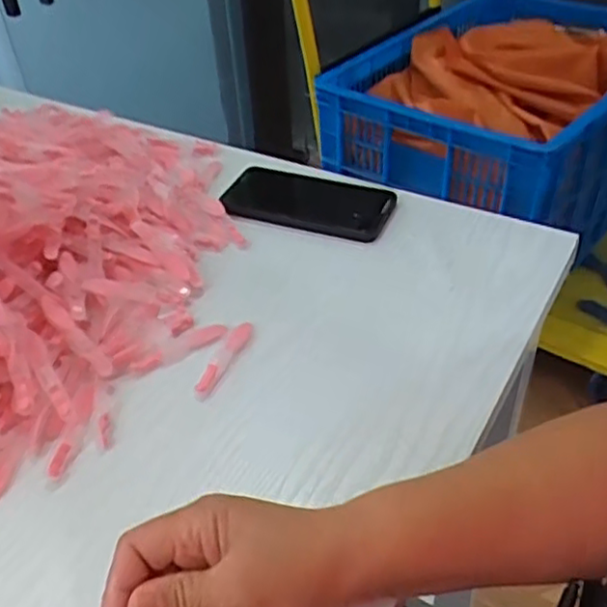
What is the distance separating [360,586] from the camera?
0.319 metres

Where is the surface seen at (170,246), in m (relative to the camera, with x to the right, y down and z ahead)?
(-0.114, -0.049, 0.578)

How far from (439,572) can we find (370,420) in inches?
4.95

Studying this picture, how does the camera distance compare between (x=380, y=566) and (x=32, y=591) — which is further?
(x=32, y=591)

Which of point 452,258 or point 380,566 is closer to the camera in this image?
point 380,566

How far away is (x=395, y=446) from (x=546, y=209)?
2.367ft

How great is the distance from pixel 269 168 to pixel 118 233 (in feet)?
0.581

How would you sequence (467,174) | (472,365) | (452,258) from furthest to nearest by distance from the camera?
(467,174)
(452,258)
(472,365)

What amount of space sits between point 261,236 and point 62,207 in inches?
6.72

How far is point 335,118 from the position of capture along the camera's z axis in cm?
128.1

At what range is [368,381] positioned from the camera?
1.487 feet

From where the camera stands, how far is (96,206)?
605 mm

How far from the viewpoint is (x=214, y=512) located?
32.3cm

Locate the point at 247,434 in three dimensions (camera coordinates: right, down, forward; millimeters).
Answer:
(-37, 86, 444)

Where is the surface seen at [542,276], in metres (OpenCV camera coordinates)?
(0.193, -0.022, 0.549)

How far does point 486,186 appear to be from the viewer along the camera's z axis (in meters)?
1.057

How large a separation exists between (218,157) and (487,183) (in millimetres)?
495

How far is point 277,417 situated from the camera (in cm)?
44.9

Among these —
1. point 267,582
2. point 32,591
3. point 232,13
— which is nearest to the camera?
point 267,582

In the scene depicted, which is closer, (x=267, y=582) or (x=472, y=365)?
(x=267, y=582)

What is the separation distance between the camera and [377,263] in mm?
551

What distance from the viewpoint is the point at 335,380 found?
0.456 meters

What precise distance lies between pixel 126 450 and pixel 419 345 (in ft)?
0.705
